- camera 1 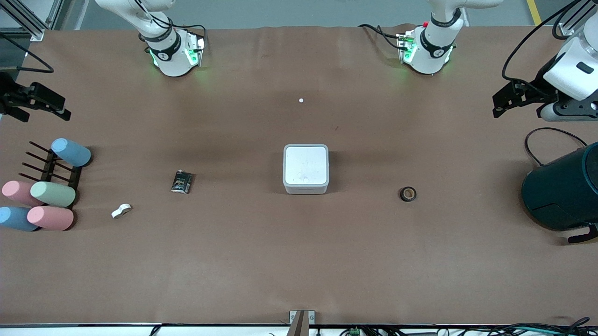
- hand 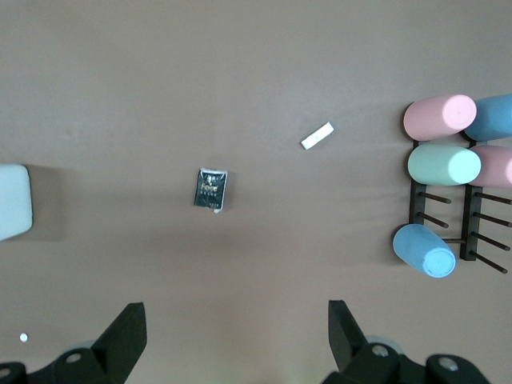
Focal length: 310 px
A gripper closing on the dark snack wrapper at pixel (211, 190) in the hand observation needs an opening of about 0.055 m.
